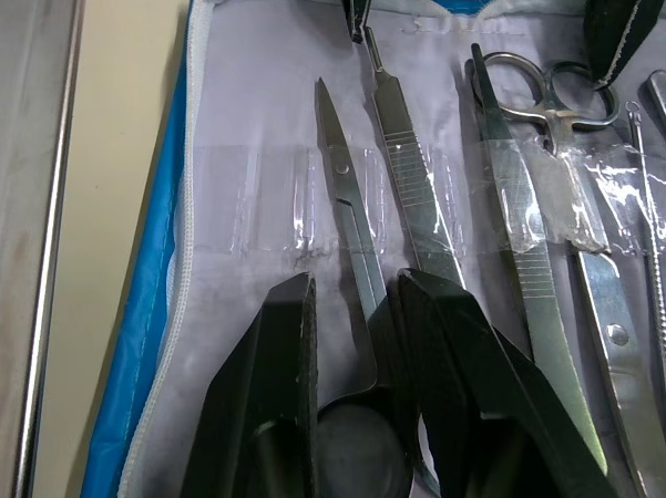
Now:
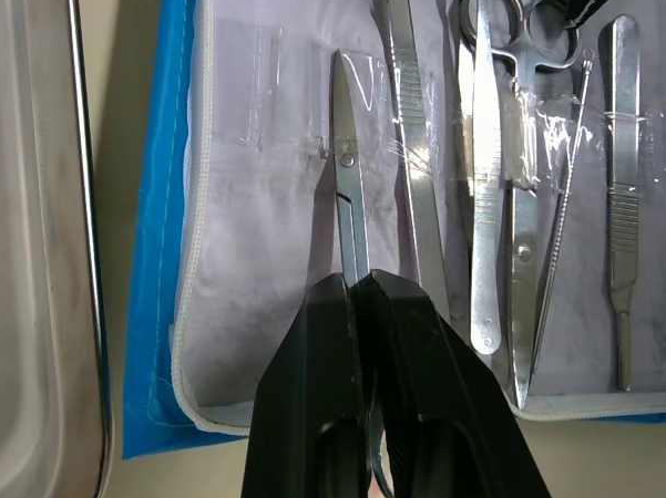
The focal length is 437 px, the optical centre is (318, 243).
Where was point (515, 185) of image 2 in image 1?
[580, 248]
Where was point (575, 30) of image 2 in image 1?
[608, 88]
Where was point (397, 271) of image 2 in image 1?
hidden
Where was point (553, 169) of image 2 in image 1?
[627, 227]
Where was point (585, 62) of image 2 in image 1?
[631, 114]
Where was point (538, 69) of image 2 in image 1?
[575, 128]
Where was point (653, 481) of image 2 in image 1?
out of view
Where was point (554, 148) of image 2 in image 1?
[621, 204]
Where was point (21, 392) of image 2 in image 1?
out of view
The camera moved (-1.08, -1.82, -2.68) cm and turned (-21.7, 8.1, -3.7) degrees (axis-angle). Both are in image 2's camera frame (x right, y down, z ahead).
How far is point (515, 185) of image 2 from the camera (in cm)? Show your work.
Same point in image 1: (580, 248)
Lens distortion: small
Without the rotation = (580, 248) rotated by (21.7, -8.1, 3.7) degrees = (519, 96)
Shift in y = 96 - 185 = -89 px
Pixels from centre = 96 - 243 = -147 px
Depth = (focal length * move down - pixels from centre * move ahead) / shift = (437 * (-1.82) - (-147) * (-2.68)) / (-89) = (-795.34 - 393.96) / (-89) = -1189.3 / (-89) = 13.4 cm
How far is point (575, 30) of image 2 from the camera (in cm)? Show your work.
Same point in image 1: (608, 88)
Lens distortion: small
Without the rotation = (608, 88) rotated by (21.7, -8.1, 3.7) degrees = (594, -90)
Shift in y = -90 - 30 = -120 px
Pixels from centre = -90 - 243 = -333 px
Depth = (focal length * move down - pixels from centre * move ahead) / shift = (437 * (-1.82) - (-333) * (-2.68)) / (-120) = (-795.34 - 892.44) / (-120) = -1687.78 / (-120) = 14.1 cm
